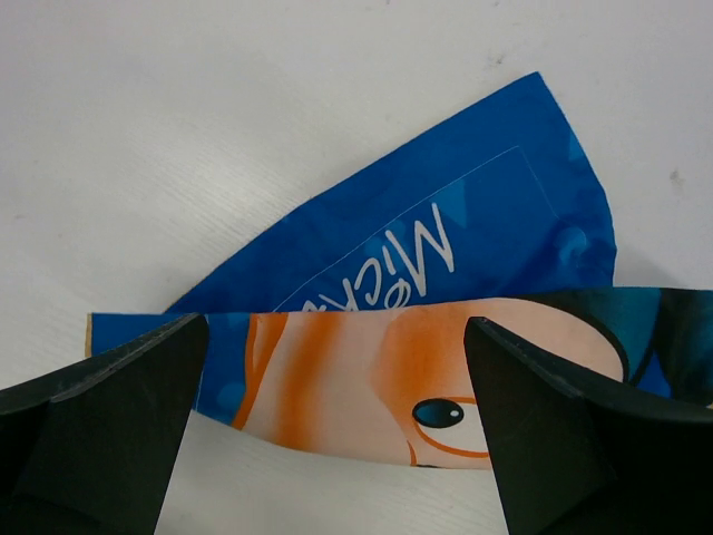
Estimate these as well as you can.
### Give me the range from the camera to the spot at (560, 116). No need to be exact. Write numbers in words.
thirty-three centimetres

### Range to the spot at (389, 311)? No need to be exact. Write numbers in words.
twenty-six centimetres

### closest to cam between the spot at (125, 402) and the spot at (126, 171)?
the spot at (125, 402)

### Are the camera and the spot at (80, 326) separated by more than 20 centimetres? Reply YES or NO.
YES

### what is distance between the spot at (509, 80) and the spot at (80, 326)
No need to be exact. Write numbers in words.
thirty-four centimetres

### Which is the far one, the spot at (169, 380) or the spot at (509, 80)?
the spot at (509, 80)

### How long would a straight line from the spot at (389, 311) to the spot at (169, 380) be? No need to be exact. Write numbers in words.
sixteen centimetres

